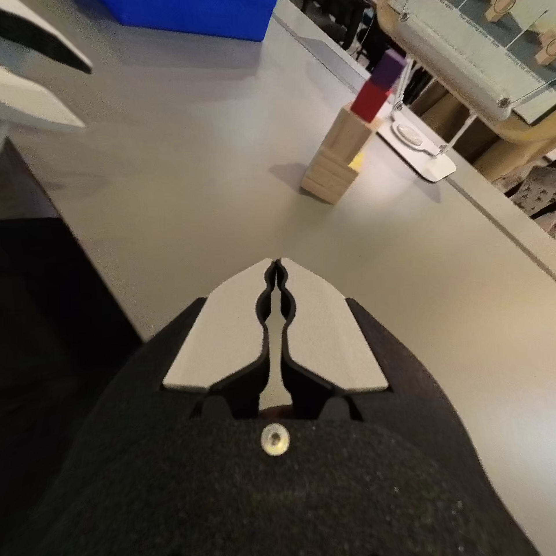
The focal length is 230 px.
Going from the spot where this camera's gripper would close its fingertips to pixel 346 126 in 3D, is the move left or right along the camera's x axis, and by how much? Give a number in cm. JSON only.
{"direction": "right", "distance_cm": 6.8}

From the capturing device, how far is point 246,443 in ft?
0.159

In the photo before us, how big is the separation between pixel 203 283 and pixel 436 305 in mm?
265

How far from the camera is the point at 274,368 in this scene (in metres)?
0.175

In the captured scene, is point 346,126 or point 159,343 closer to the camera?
point 159,343

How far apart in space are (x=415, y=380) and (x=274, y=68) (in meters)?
0.549

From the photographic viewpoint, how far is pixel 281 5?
624 millimetres

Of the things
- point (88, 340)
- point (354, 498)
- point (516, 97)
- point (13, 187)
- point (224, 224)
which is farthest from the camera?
point (13, 187)

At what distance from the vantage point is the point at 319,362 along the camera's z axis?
0.229 ft

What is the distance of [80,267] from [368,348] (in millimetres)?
345

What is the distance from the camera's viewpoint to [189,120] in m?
0.272

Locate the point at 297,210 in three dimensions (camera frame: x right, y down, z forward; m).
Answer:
(0.023, -0.077, 0.267)

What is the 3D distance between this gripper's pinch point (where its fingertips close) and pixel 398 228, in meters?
0.254

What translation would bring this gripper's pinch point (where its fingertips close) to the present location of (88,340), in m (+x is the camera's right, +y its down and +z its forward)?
(-0.208, 0.079, 0.113)

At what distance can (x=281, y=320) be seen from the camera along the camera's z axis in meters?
0.196

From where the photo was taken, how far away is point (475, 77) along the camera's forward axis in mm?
314

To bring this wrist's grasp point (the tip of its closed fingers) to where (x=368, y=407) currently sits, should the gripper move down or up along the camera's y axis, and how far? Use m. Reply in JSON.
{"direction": "down", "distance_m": 0.042}

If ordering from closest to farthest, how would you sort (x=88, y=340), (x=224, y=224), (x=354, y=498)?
(x=354, y=498) → (x=224, y=224) → (x=88, y=340)

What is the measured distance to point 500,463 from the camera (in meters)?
0.206

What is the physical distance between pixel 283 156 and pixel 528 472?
1.357ft

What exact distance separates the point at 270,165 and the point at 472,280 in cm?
32.2

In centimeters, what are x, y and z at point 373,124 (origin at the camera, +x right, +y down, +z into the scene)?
(9.5, -15.2, 23.2)

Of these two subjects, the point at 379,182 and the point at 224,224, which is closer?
the point at 224,224

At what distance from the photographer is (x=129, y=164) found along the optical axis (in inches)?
8.40

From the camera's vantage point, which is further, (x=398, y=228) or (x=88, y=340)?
(x=398, y=228)

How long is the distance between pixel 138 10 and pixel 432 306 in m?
0.534

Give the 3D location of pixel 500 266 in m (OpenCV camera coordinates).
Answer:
(0.360, -0.019, 0.378)
